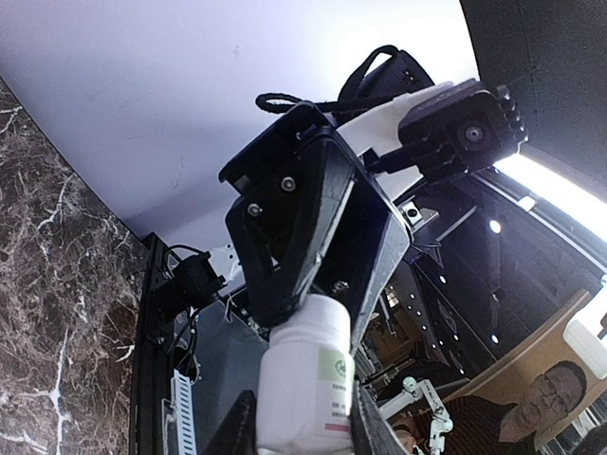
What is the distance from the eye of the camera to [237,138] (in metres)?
0.670

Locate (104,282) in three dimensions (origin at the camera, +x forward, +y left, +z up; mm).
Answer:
(460, 308, -87)

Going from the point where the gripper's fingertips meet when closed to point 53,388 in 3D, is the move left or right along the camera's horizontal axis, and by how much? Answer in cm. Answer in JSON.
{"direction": "left", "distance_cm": 27.0}

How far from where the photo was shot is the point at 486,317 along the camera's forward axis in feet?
14.053

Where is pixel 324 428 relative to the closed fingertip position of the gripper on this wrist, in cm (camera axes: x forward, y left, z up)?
(-2.5, -0.5, 0.6)

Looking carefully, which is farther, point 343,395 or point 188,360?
point 188,360

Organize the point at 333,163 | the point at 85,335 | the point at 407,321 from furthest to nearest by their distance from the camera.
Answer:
the point at 407,321 > the point at 85,335 > the point at 333,163

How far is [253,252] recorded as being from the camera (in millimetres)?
127

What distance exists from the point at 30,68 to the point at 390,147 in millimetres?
711

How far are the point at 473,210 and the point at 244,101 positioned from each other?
0.583m

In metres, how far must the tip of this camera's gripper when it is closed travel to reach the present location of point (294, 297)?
0.034

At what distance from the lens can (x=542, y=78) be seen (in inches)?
83.85

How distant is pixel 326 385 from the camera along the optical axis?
3.05 inches

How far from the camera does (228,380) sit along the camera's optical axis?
631 millimetres

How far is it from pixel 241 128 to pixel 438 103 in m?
0.588

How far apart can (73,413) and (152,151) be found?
0.523 meters

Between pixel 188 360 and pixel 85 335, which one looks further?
pixel 188 360

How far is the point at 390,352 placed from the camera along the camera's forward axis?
4.641m

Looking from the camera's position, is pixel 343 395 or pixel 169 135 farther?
pixel 169 135

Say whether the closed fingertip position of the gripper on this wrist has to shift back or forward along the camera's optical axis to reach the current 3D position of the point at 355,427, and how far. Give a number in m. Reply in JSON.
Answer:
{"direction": "back", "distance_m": 0.022}

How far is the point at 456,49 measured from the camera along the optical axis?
66.5cm

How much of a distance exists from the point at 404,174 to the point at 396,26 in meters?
0.633

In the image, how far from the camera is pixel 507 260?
3573 mm

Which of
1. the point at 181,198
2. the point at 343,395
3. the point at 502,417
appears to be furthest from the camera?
the point at 502,417

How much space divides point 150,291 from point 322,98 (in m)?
0.532

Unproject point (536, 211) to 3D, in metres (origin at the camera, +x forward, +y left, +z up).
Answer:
(0.531, -0.484, 0.034)

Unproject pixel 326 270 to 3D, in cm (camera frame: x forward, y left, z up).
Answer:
(16.0, -1.6, -2.1)
